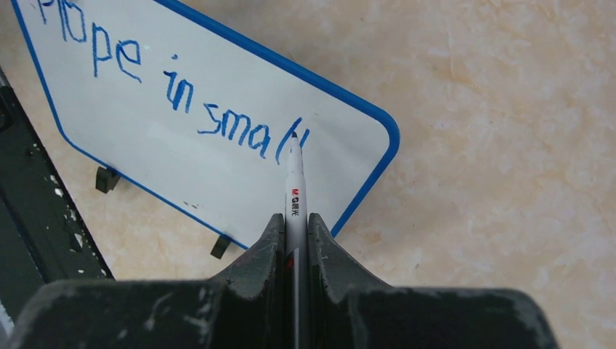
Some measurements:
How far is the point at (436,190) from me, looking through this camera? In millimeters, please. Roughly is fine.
348 millimeters
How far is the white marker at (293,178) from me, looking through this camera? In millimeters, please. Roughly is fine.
152 millimeters
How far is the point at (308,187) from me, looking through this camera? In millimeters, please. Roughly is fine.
233 millimeters
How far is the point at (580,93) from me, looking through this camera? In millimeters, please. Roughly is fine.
348 millimeters
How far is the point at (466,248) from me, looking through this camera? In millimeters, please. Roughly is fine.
343 millimeters
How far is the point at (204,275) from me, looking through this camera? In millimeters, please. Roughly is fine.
353 millimeters
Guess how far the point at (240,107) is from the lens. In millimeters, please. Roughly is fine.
211 millimeters
